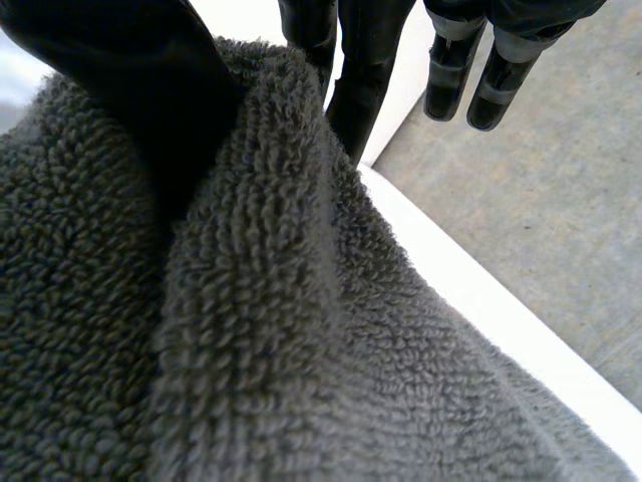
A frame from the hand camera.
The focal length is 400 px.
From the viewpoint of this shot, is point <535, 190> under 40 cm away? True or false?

False

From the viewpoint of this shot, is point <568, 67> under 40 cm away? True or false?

False

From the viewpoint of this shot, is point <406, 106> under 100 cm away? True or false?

True

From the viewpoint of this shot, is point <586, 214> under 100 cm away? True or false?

True

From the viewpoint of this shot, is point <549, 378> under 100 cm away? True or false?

True

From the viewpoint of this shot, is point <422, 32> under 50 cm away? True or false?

False

